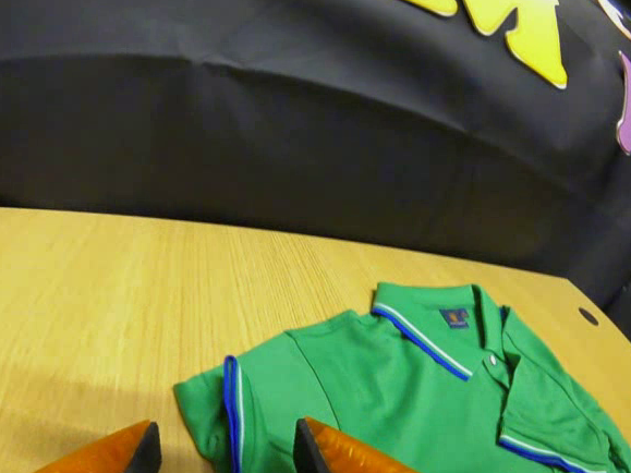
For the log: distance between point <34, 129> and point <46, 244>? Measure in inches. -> approx 5.1 inches
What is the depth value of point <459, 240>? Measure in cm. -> That's 43.8 centimeters.
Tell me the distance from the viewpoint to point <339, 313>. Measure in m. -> That's 0.245 meters.
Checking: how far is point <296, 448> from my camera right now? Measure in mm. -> Depth: 120 millimeters.
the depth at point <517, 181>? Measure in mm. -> Roughly 416 millimeters from the viewpoint.
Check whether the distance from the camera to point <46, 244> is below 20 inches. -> Yes.
